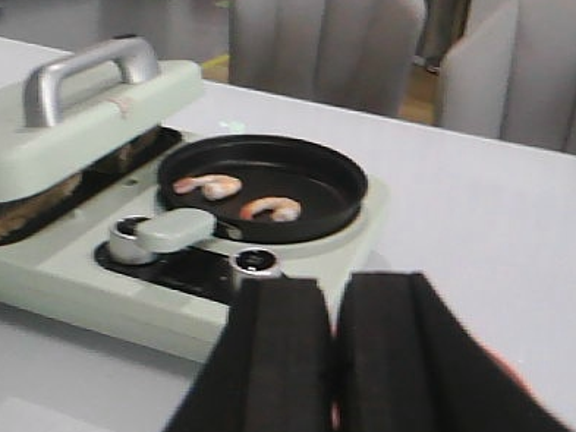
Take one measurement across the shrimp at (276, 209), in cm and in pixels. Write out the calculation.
Real size: about 4.4 cm
Edge pixels: (241, 209), (299, 209)
Size in pixels = 299 - 241 = 58 px
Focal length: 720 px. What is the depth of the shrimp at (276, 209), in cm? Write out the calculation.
Distance = focal length * real size / size in pixels = 720 * 4.4 / 58 = 54.6 cm
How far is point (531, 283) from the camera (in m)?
0.603
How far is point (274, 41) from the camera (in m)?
1.846
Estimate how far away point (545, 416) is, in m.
0.076
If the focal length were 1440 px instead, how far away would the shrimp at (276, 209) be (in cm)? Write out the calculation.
Distance = focal length * real size / size in pixels = 1440 * 4.4 / 58 = 109.2 cm
